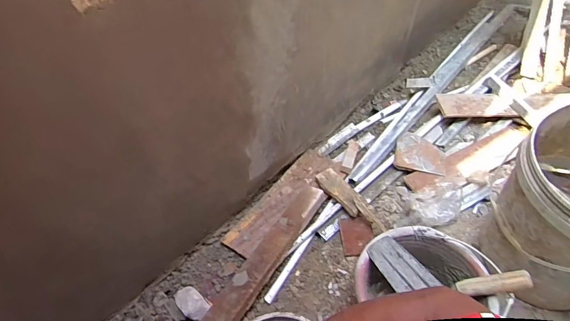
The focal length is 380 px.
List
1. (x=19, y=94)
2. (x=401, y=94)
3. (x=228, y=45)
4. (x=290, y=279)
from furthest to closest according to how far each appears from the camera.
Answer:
(x=401, y=94) > (x=290, y=279) > (x=228, y=45) > (x=19, y=94)

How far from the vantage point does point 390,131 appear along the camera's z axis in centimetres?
111.4

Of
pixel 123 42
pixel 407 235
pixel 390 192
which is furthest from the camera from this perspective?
pixel 390 192

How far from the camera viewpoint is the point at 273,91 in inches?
31.80

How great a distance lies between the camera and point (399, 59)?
128.8cm

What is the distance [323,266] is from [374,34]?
2.057 ft

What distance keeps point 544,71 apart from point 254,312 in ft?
4.077

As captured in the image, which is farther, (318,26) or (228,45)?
(318,26)

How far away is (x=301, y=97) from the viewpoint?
0.901 metres

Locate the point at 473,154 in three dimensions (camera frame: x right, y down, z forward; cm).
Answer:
(53.0, -1.6, 106.7)

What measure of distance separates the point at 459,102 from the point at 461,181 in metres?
0.257

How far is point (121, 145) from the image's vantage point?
0.563 m

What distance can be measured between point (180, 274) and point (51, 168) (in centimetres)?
45.3

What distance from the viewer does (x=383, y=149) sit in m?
1.061

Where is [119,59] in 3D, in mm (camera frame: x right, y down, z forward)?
(-214, -130, 491)

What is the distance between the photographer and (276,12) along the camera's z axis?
678 millimetres

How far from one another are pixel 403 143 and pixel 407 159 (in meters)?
0.052

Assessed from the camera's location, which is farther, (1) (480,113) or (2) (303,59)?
(1) (480,113)

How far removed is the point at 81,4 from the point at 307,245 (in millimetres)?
682

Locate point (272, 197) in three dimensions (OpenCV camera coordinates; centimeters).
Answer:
(-3.2, 9.6, 99.3)

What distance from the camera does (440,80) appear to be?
1275mm

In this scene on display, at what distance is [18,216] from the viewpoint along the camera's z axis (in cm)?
50.1

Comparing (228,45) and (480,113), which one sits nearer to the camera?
(228,45)
